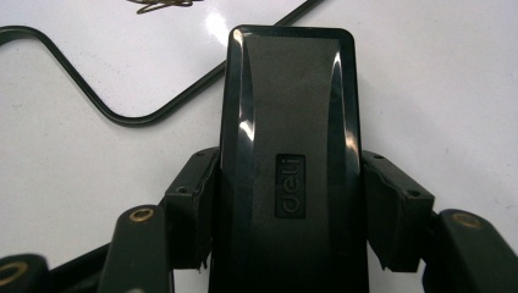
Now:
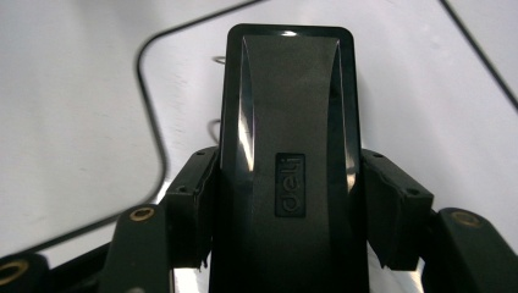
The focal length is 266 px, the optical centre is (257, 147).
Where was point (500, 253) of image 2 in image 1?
on the gripper
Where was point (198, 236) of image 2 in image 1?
on the gripper
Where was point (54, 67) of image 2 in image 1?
out of view
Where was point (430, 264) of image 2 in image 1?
on the gripper
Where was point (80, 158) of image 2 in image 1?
out of view
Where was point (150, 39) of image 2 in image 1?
out of view
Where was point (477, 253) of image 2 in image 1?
on the gripper
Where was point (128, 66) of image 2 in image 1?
out of view
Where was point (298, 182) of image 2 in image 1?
moved
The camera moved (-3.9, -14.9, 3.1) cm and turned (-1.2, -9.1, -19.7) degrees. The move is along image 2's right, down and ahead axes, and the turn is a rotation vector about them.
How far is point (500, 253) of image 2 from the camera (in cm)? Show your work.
Same point in image 1: it moves with the camera, so can't triangulate
Depth ≈ 5.1 cm
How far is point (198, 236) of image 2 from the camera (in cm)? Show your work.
Same point in image 1: it moves with the camera, so can't triangulate
Depth ≈ 6.7 cm
